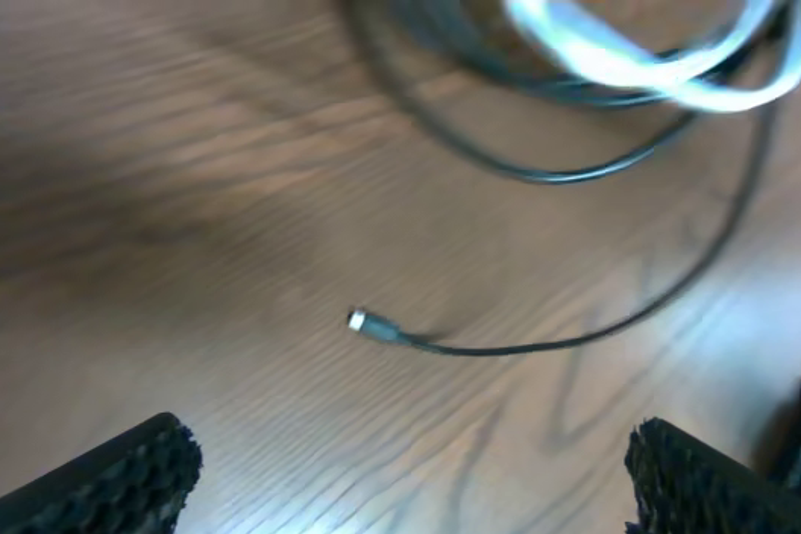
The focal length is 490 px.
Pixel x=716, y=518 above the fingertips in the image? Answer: no
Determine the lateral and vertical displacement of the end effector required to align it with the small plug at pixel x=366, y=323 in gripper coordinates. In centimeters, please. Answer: 2.7 cm left, 7.8 cm down
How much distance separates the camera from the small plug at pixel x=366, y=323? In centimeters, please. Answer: about 28.1 cm
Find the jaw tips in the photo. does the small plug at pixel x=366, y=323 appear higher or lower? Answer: higher
